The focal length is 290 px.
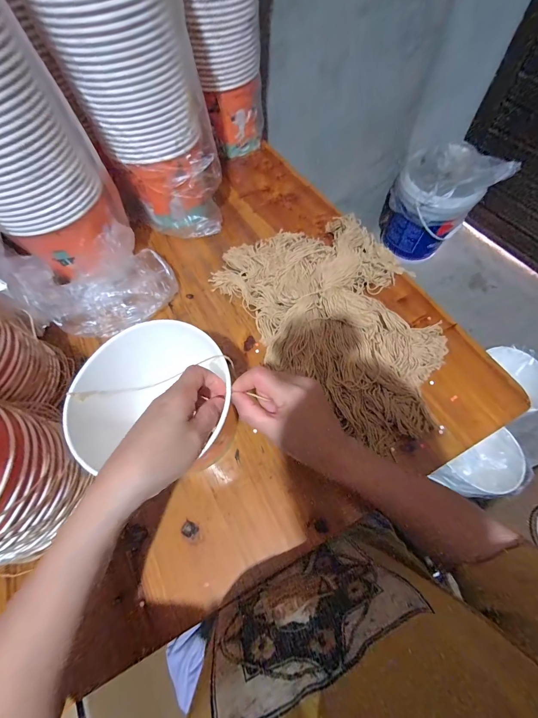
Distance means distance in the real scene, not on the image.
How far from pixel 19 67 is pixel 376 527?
25.43 inches

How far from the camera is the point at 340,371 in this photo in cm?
39.1

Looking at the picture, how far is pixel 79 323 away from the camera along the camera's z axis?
45.8cm

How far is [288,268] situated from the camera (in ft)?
1.527

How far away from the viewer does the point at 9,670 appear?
17.7 cm

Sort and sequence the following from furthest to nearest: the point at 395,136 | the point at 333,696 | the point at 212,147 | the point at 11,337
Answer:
the point at 395,136 → the point at 212,147 → the point at 11,337 → the point at 333,696

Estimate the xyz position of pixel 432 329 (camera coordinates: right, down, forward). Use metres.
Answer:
(0.247, -0.045, 0.430)

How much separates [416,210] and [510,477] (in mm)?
980

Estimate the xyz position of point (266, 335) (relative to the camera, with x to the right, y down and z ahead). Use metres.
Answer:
(-0.004, -0.037, 0.453)

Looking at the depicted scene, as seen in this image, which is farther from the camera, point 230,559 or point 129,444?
point 230,559

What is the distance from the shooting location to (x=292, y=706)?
0.184 meters

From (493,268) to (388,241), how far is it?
51.3 centimetres

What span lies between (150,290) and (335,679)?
19.48 inches

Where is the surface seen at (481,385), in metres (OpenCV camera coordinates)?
(0.299, 0.038, 0.400)

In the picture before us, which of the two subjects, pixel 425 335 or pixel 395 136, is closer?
pixel 425 335

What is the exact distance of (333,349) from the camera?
0.400 meters

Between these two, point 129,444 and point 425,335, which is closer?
point 129,444

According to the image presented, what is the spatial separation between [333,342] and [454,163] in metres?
1.110

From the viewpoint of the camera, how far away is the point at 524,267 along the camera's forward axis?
1.310 meters

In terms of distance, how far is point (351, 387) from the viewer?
0.376 m

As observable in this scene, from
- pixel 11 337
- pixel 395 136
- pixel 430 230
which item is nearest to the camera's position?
pixel 11 337

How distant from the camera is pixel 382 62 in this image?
912mm

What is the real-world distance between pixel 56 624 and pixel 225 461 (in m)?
0.211
